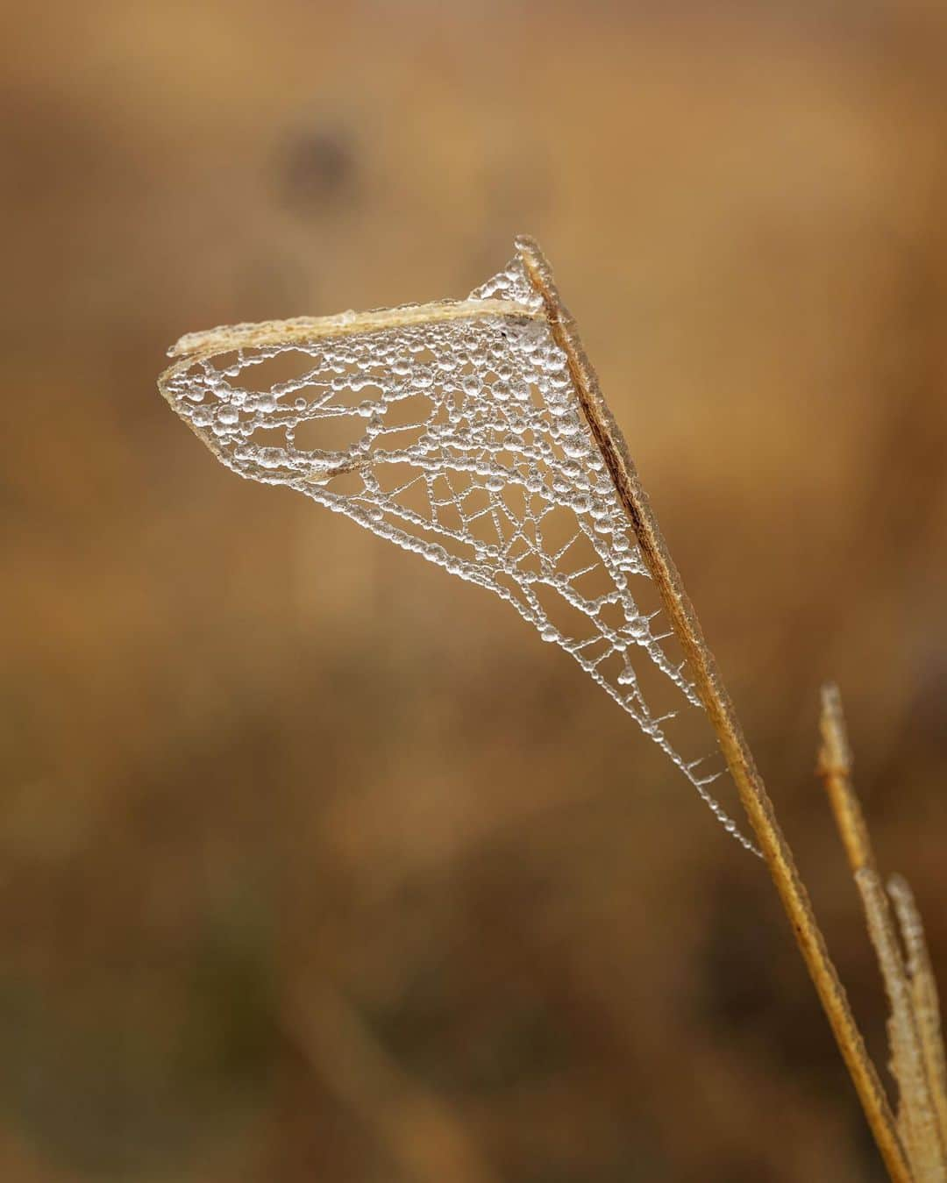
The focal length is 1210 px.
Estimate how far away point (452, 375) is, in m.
0.088
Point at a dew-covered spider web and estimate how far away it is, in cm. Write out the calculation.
Position in the image: (453, 467)
Endpoints: (240, 325), (751, 846)
Span in the image = sqrt((751 - 240)^2 + (846 - 325)^2) = 730 px
Real span: about 5.5 cm
Depth = focal length * real span / span in the image = 1210 * 5.5 / 730 = 9.1 cm
